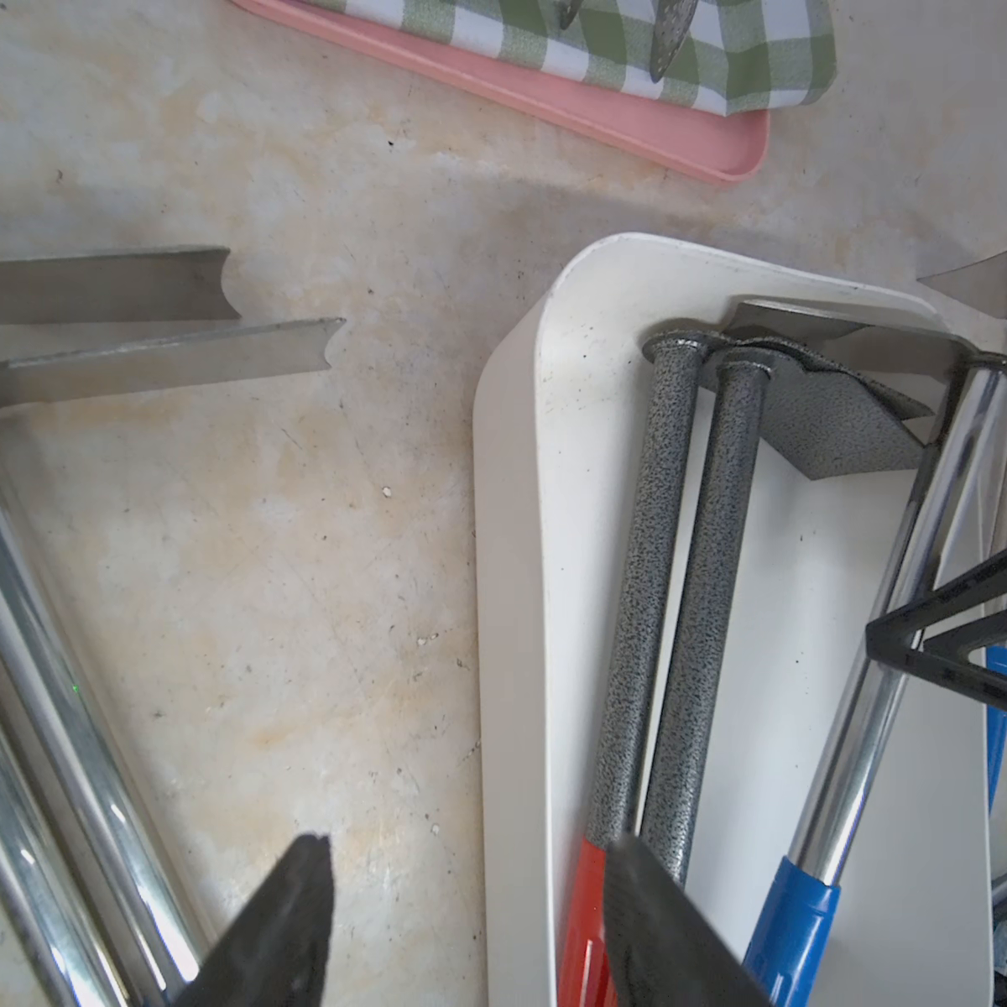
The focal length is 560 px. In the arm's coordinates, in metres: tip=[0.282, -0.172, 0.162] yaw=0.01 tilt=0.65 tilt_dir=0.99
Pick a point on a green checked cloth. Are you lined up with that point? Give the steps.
Green checked cloth: at (754, 57)
Going straight down, the gripper lands at: (303, 673)
Error right in the image ≈ 0.234 m
Error up in the image ≈ 0.302 m
Image right, in the arm's axes = (cos(yaw), sin(yaw)) = (cos(0.01), sin(0.01)) = (1.000, 0.010)
Image up, in the arm's axes = (-sin(yaw), cos(yaw)) = (-0.010, 1.000)
Move = error right · image right + error up · image up = 0.234 · (1.000, 0.010) + 0.302 · (-0.010, 1.000) = (0.231, 0.304) m
Goal = tip + move = (0.282, -0.172) + (0.231, 0.304) = (0.513, 0.132) m
Length of the move = √(0.231² + 0.304²) = 0.382 m
Lined up (within 0.02 m)? 0.382 ≥ 0.02, so no
